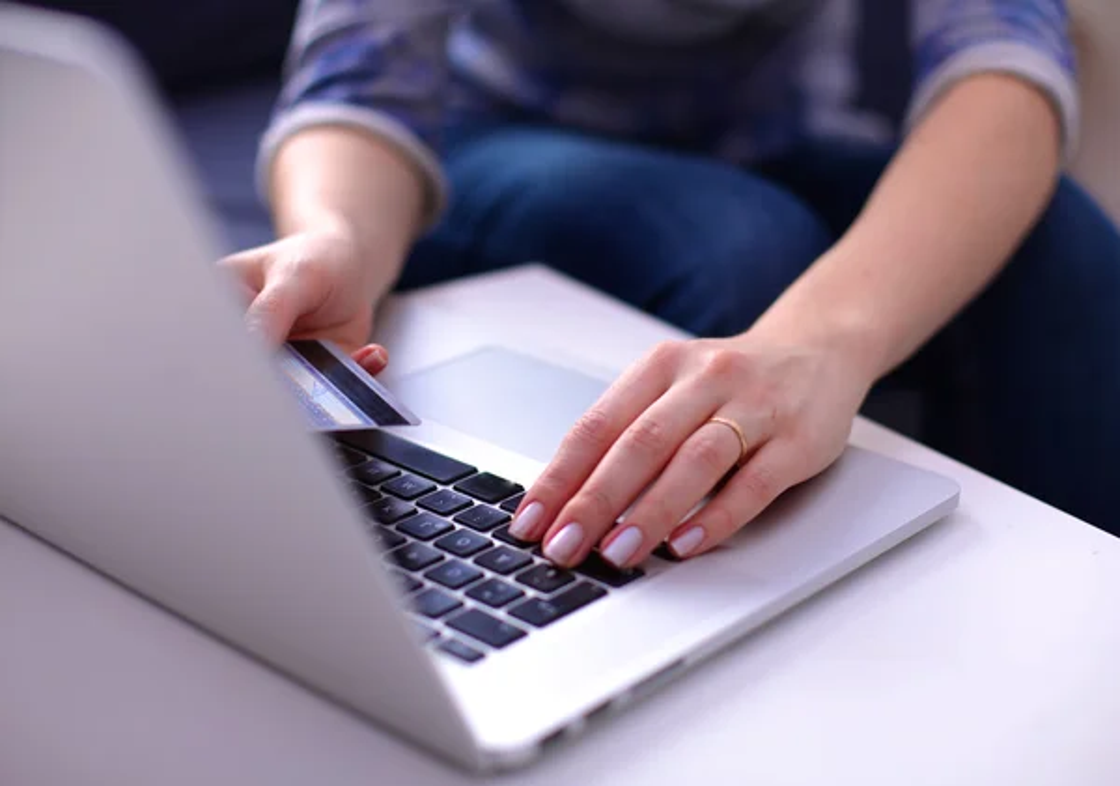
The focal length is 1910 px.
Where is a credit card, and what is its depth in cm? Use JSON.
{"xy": [338, 389], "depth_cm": 78.6}
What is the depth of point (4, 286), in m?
0.644
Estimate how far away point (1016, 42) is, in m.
1.088
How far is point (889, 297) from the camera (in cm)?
93.8
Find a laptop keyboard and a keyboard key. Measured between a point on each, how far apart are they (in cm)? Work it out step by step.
Laptop keyboard: pixel (463, 547), depth ≈ 74.3 cm
Keyboard key: pixel (409, 456), depth ≈ 81.7 cm
Difference across the image ≈ 4.3 cm
Depth difference = 81.7 - 74.3 = 7.4 cm
Straight-line distance = √(difference across the image² + depth difference²) = √(4.3² + 7.4²) = 8.6 cm
